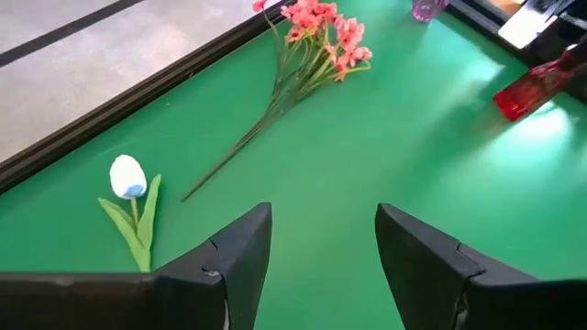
Lateral shift needed to align the end effector with the white tulip seen at (127, 176)?
(A) 8 in to the right (B) 8 in to the left
(B) 8 in to the left

Along the approach direction, how far must the gripper still advance to reach the white tulip seen at (127, 176)?
(A) 8 in (B) 17 in
(A) 8 in

